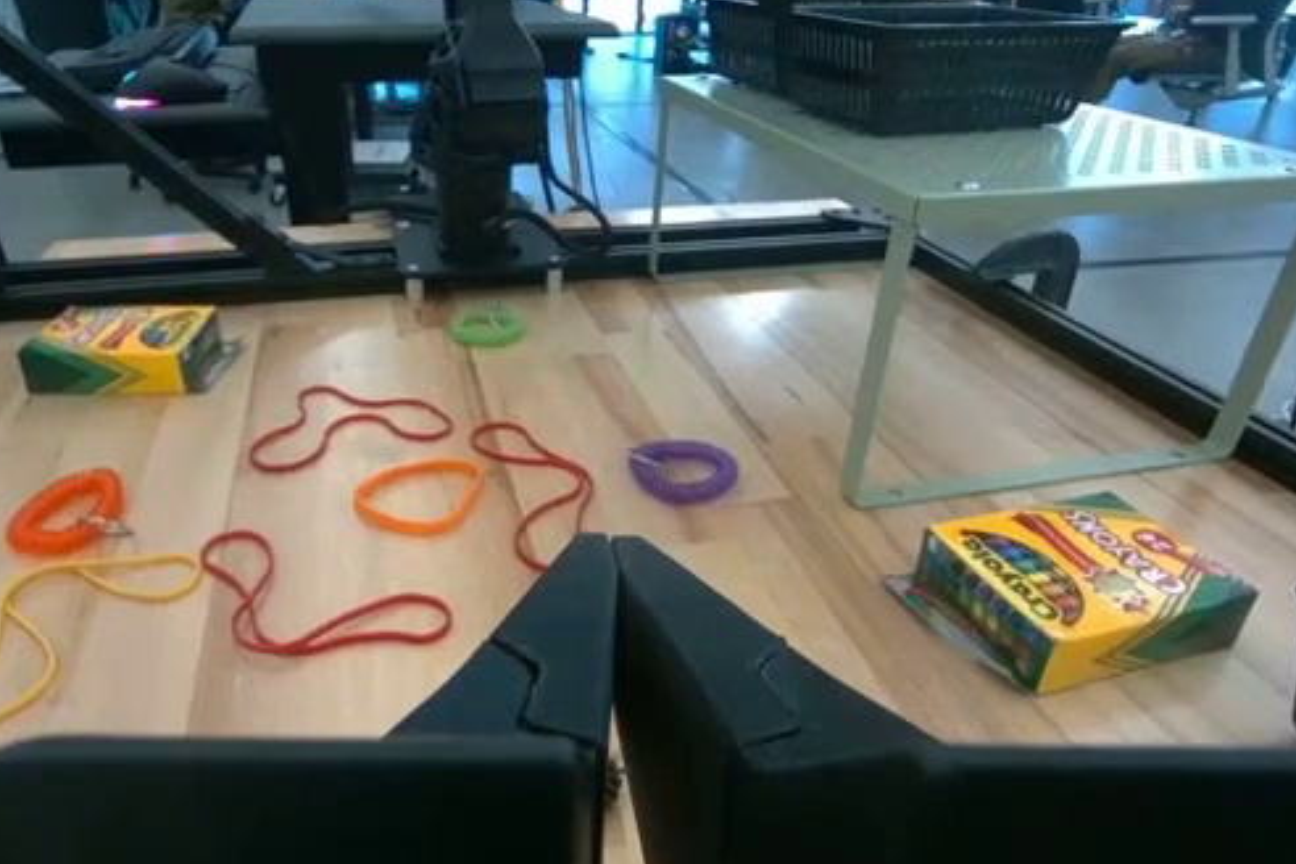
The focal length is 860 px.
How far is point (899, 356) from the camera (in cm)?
56.4
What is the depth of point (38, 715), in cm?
30.3
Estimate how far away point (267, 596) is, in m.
0.359
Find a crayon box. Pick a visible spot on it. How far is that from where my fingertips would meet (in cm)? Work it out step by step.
Where the fingertips would meet: pixel (623, 569), depth ≈ 10.9 cm
Crayon box: pixel (1081, 591), depth ≈ 32.5 cm
Forward = object depth - fingertip depth = 32.5 - 10.9 = 21.6 cm
Right of the fingertips ≈ 19.7 cm
Down from the fingertips ≈ 4.6 cm
Total distance = √(forward² + right² + down²) = √(21.6² + 19.7² + 4.6²) = 29.6 cm
